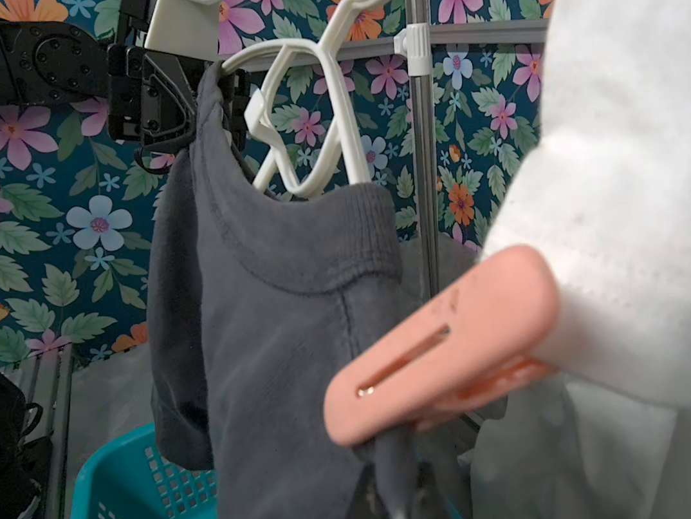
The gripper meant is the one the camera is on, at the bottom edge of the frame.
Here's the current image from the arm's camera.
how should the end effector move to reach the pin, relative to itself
Right: 0.4 inches, then up: 1.6 inches, then back: 0.2 inches
